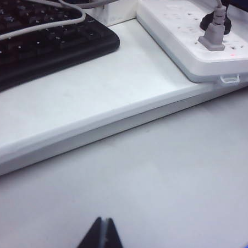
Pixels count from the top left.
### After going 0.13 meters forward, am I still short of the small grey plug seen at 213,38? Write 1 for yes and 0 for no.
1

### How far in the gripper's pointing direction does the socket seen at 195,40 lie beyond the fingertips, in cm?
22.2 centimeters

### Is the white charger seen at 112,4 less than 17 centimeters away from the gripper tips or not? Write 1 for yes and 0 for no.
0

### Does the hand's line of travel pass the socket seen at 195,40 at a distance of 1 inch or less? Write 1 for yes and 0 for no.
0

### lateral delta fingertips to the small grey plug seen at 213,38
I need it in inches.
Right by 3.8 inches

